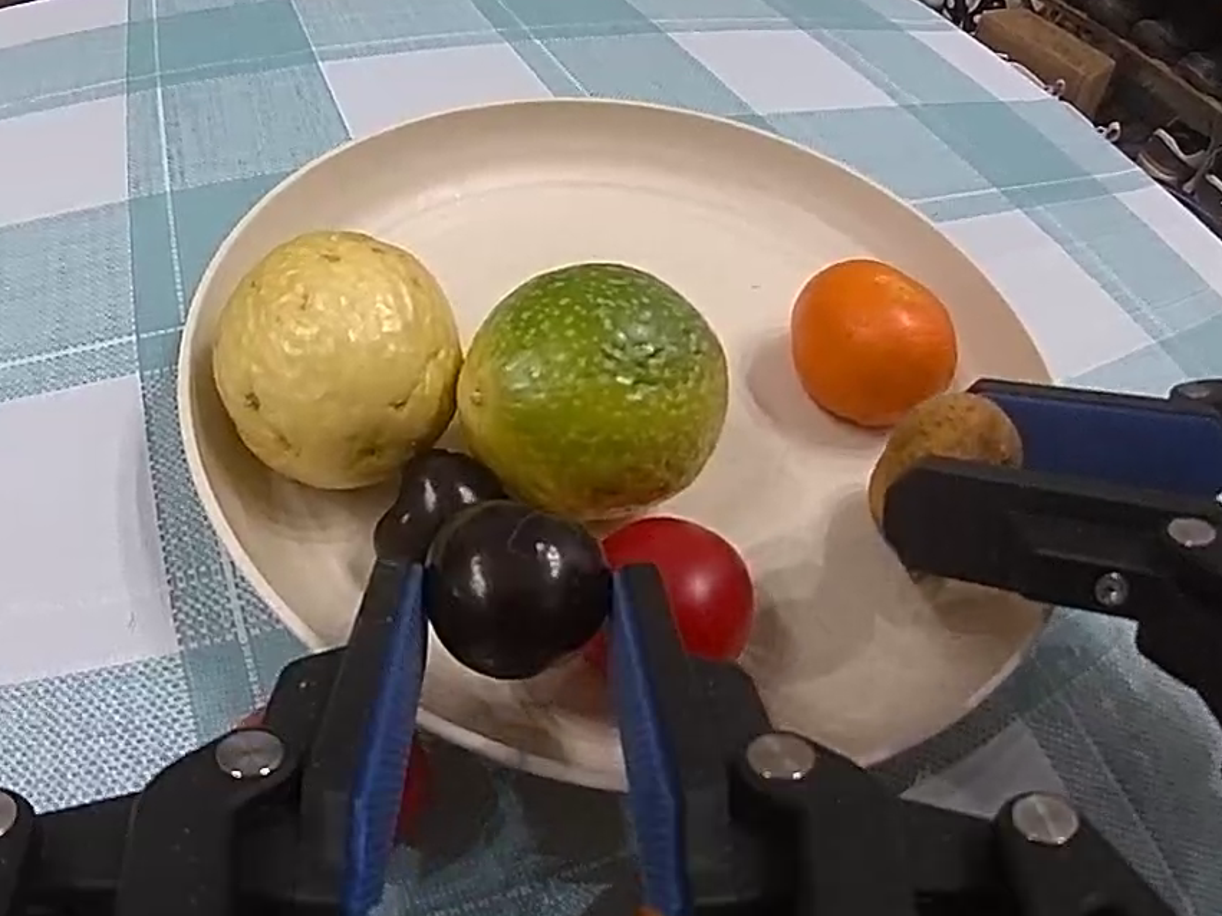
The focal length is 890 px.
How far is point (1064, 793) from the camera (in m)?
0.137
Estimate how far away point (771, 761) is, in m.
0.077
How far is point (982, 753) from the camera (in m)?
0.145
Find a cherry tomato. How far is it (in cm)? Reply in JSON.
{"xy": [712, 596], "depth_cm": 13.5}
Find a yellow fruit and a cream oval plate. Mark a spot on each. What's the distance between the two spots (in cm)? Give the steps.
Yellow fruit: pixel (338, 349), depth ≈ 14.5 cm
Cream oval plate: pixel (865, 661), depth ≈ 15.5 cm
Difference across the image ≈ 11.5 cm
Depth difference = 15.5 - 14.5 = 1.0 cm
Straight-line distance = sqrt(difference across the image^2 + depth difference^2) = sqrt(11.5^2 + 1.0^2) = 11.5 cm
